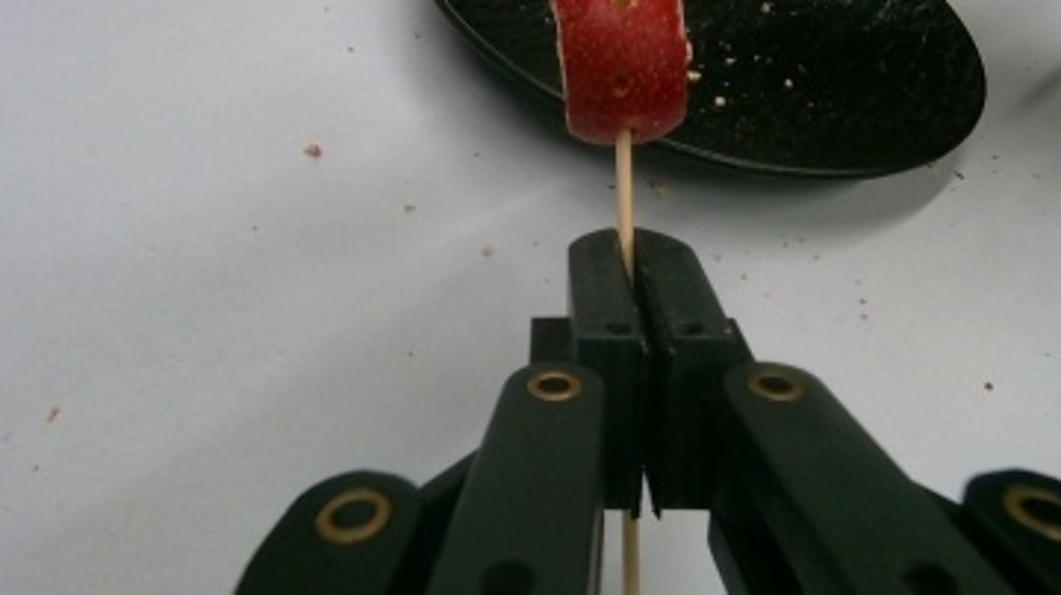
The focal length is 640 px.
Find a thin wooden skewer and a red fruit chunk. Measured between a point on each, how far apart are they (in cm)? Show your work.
Thin wooden skewer: at (623, 136), depth ≈ 10.0 cm
Red fruit chunk: at (623, 51), depth ≈ 9.1 cm
Offset in the image plane ≈ 1.1 cm
Depth offset = 10.0 - 9.1 = 0.9 cm
Total distance = √(offset in the image plane² + depth offset²) = √(1.1² + 0.9²) = 1.4 cm
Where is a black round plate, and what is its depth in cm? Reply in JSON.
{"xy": [841, 83], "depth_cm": 22.4}
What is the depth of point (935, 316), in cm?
17.8
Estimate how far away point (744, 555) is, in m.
0.07
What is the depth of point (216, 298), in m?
0.14
